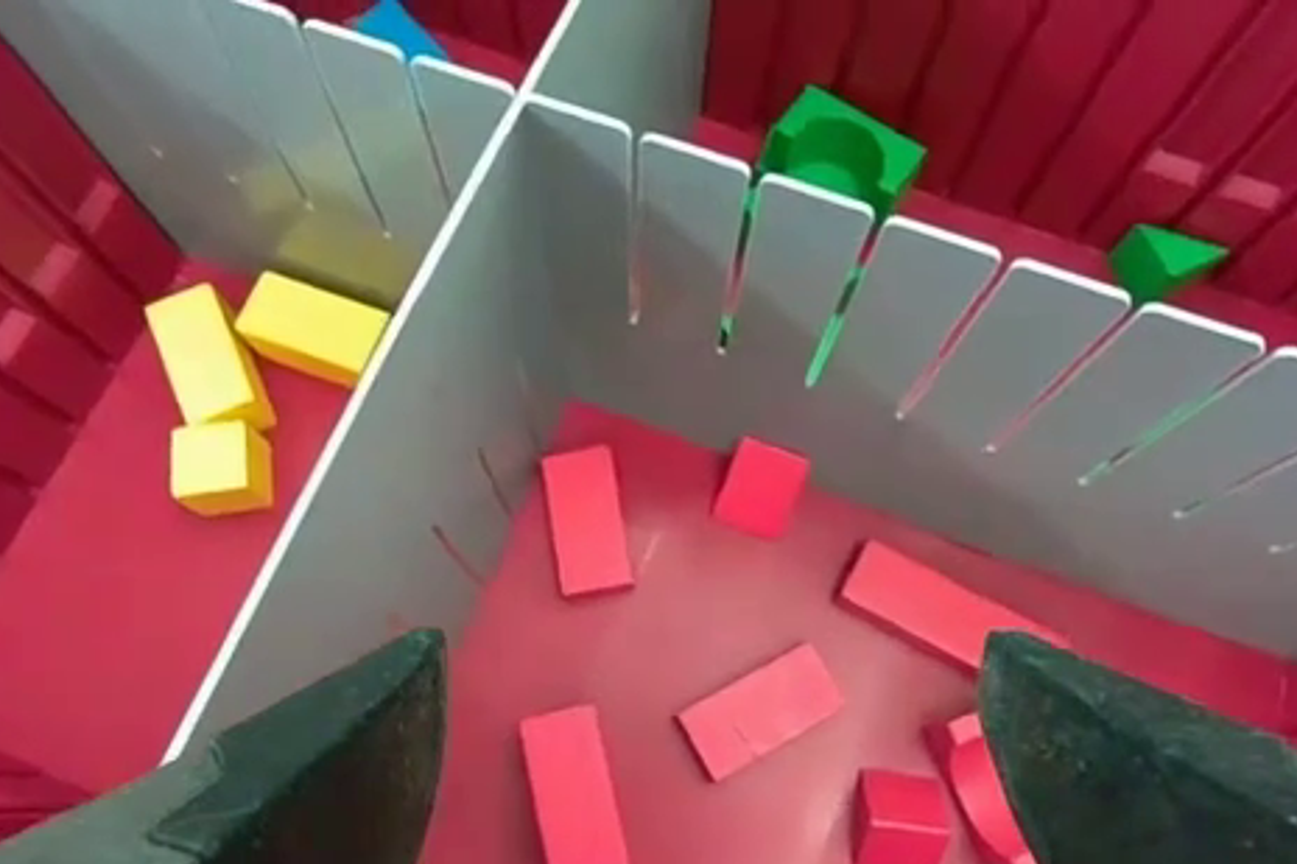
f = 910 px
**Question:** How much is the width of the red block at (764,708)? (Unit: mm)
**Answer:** 30 millimetres.

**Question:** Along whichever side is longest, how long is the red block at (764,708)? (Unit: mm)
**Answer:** 62 millimetres.

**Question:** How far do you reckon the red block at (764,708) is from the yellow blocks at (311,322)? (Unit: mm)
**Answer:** 249 millimetres.

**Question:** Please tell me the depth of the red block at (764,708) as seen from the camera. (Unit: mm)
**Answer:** 355 millimetres.

